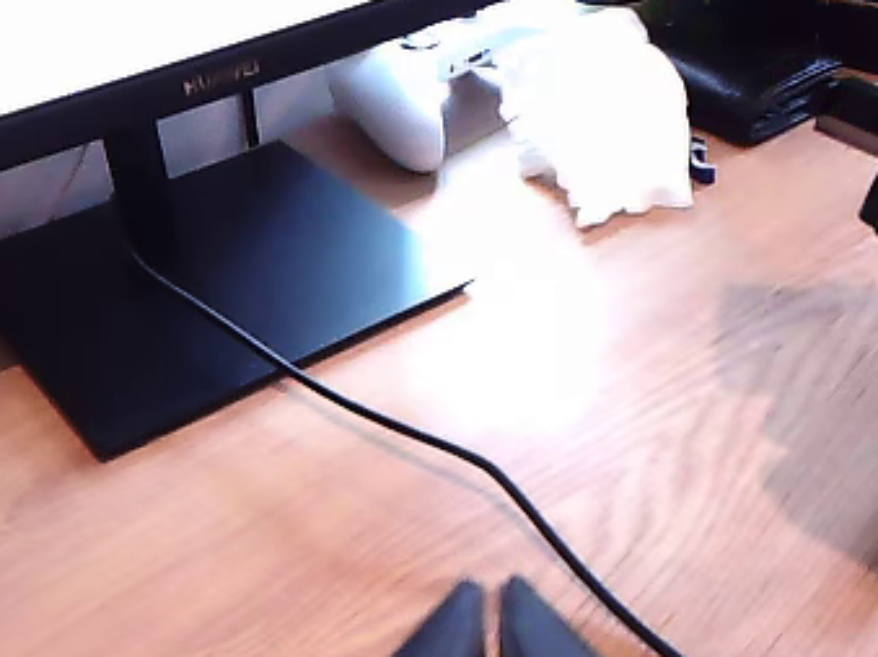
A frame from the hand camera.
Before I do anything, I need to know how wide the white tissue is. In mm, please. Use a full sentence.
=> The real width of the white tissue is roughly 91 mm.
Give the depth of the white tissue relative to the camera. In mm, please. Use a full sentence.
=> The depth of the white tissue is 582 mm.
